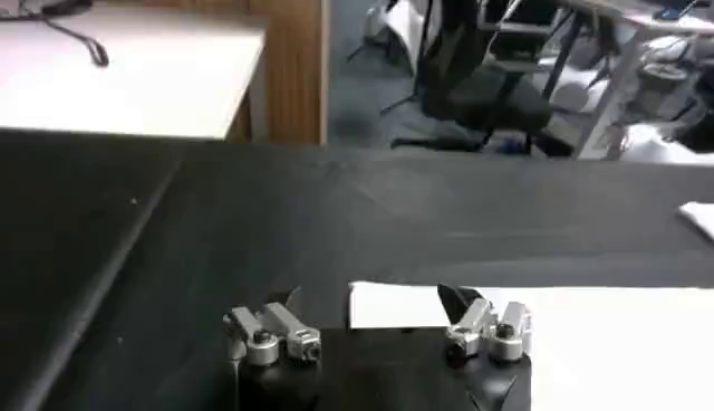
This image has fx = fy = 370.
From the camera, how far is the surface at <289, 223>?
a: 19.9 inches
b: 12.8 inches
b
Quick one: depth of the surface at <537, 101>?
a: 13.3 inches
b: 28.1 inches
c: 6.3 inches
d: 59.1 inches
d
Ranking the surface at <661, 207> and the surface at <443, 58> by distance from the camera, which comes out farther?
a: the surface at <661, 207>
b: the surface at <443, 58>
b
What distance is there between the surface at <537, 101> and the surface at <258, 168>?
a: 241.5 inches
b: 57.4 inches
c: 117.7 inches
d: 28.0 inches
b
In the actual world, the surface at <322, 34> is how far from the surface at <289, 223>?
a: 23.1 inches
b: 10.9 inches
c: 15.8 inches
a
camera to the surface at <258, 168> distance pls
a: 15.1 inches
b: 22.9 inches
a
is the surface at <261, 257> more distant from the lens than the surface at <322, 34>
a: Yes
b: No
b
